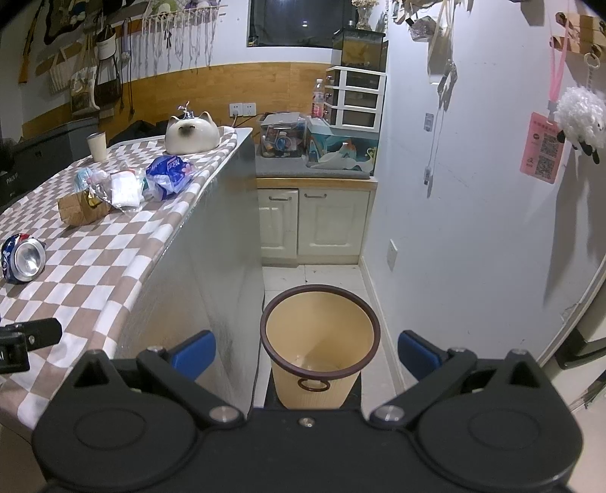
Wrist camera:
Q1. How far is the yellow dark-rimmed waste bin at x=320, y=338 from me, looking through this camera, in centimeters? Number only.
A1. 74.5

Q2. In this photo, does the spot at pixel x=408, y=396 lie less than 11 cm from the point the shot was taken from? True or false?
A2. True

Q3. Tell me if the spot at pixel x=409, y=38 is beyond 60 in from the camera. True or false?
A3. False

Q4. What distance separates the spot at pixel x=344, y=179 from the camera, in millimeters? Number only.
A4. 1280

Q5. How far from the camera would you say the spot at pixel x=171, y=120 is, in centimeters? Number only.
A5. 71.4

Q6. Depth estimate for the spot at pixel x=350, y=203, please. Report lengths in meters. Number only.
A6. 1.354

